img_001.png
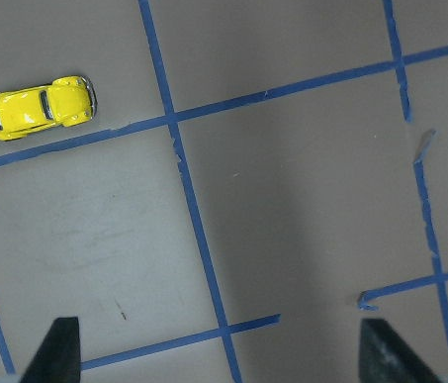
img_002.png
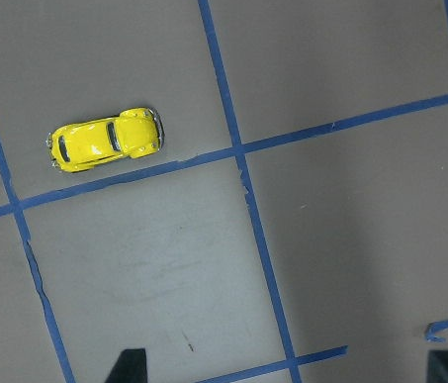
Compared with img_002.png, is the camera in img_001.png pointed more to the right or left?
right
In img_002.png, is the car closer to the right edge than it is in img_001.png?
yes
